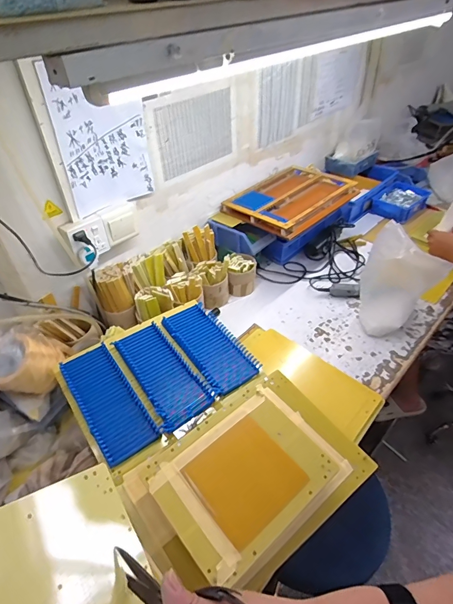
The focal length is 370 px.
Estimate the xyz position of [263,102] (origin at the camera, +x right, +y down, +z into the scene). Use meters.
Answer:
(0.114, -0.610, 1.113)

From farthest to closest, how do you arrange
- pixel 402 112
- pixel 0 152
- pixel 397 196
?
pixel 402 112, pixel 397 196, pixel 0 152

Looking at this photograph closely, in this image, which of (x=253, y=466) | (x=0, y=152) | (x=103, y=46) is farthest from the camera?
(x=0, y=152)

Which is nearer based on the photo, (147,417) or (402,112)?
(147,417)

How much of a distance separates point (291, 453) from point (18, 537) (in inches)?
15.89

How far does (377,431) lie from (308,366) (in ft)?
3.488

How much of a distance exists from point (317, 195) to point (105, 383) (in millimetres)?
970

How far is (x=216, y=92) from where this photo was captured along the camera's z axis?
96.7cm

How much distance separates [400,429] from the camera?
67.43 inches

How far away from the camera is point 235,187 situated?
120.0 centimetres

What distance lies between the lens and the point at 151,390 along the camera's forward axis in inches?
28.19

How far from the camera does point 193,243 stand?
108.2 centimetres

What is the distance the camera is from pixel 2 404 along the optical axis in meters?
0.793

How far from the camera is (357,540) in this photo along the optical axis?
81.4cm

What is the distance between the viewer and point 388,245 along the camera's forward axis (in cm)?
93.9

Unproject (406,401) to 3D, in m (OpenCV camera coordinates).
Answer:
(0.814, 0.448, 1.684)

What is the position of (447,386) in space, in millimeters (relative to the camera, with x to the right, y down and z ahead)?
(1132, 431, 1911)

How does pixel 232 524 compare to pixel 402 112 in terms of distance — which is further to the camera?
pixel 402 112

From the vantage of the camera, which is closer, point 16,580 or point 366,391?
point 16,580

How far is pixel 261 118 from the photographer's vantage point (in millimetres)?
1141

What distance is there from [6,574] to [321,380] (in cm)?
65.9

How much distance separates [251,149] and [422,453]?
1.486 metres

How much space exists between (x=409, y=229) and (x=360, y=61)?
657 millimetres
